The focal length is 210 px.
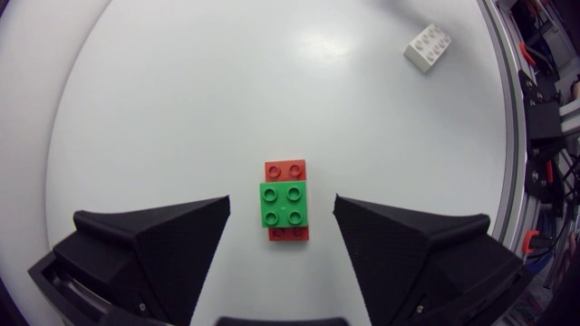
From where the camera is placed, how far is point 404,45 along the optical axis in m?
0.175

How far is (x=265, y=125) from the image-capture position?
0.604ft

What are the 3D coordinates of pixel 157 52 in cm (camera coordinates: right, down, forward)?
(-16.9, -13.1, 22.5)

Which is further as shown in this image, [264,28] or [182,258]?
[264,28]

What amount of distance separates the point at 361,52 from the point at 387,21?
6.5cm

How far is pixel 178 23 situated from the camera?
228mm

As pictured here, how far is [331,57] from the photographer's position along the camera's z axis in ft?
0.605

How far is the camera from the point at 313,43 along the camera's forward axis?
19.0cm

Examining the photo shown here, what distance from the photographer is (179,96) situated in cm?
20.5

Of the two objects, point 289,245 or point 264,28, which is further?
point 264,28

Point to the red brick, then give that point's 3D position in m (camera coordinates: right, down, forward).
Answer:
(285, 169), at (0.004, 0.016, 0.147)

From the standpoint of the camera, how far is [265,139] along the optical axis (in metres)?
0.182

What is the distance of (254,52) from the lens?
19.8 cm

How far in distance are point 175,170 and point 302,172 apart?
0.132 m

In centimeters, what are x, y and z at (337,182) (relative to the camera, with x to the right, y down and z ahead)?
(4.8, 3.0, 16.7)

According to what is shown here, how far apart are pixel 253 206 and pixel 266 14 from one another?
209 mm

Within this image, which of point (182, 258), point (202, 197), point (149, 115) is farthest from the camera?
point (149, 115)

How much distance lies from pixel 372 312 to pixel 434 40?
242 millimetres
